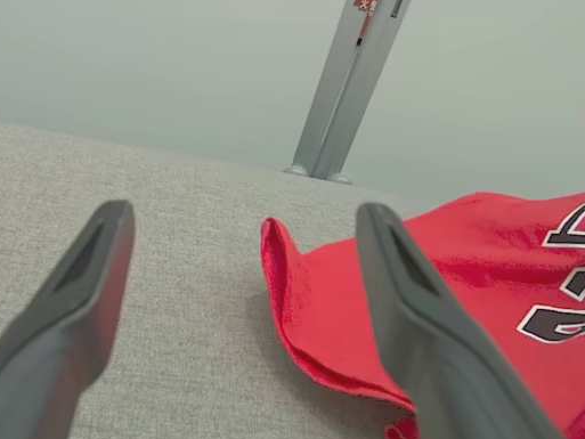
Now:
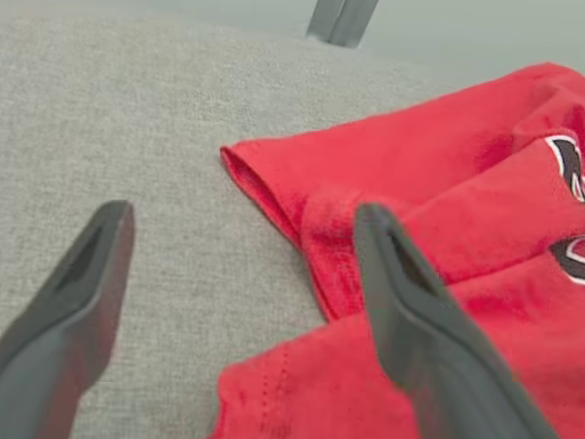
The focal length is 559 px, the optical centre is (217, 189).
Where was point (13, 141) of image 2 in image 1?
[39, 263]
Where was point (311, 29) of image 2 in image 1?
[292, 167]
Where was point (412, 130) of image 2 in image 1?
hidden
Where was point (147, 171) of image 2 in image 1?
[149, 288]
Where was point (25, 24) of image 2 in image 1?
[49, 164]
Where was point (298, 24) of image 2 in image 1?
[284, 156]
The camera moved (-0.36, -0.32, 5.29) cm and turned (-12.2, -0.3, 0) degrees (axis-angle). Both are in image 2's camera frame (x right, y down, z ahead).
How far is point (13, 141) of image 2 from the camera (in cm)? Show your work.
In image 1: (39, 263)
Lens distortion: small
Without the rotation = (39, 263) rotated by (12.2, 0.3, 0) degrees = (43, 143)
Parallax in x = 43 - 13 = 30 px
Pixels from centre = 43 - 217 = -174 px
Depth = (focal length * move right - pixels from centre * move ahead) / parallax = (559 * (-0.36) - (-174) * 5.29) / 30 = (-201.24 - (-920.46)) / 30 = 719.22 / 30 = 24.0 cm
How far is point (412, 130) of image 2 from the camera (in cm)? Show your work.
In image 1: hidden, so can't triangulate
Estimated depth ≈ 29.5 cm
